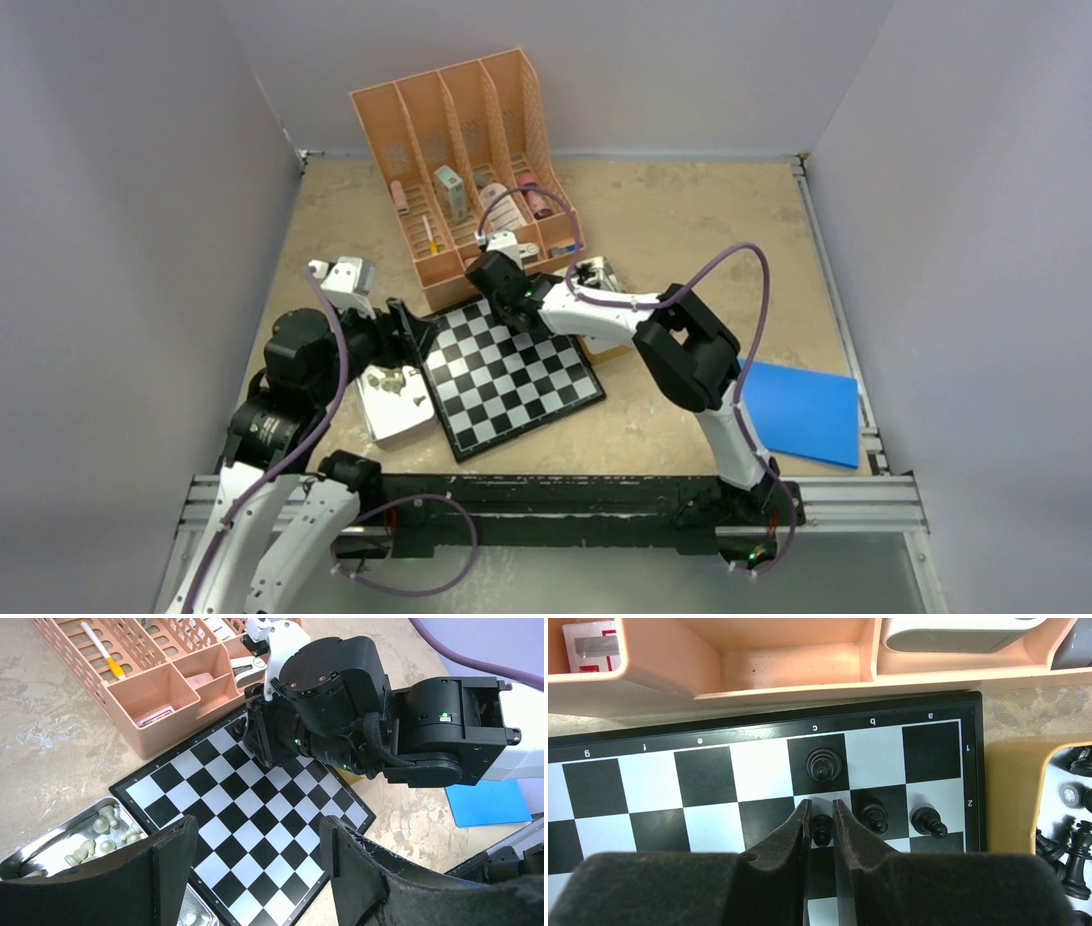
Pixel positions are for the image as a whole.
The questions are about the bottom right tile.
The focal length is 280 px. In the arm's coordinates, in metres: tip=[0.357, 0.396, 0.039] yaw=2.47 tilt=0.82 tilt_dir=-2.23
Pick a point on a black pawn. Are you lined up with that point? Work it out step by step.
Black pawn: pixel (822, 829)
Going straight down, the gripper lands at: (822, 802)
Gap right in the picture ≈ -0.001 m
Gap up in the picture ≈ -0.013 m
Picture right, in the arm's axes = (cos(yaw), sin(yaw)) = (cos(2.47), sin(2.47)) = (-0.783, 0.622)
Picture up, in the arm's axes = (-sin(yaw), cos(yaw)) = (-0.622, -0.783)
Move = gap right × picture right + gap up × picture up = -0.001 × (-0.783, 0.622) + (-0.013) × (-0.622, -0.783) = (0.009, 0.010) m
New position = tip + move = (0.357, 0.396) + (0.009, 0.010) = (0.366, 0.406) m
Length of the move = √(0.009² + 0.010²) = 0.013 m
Lined up (within 0.02 m)? 0.013 < 0.02, so yes
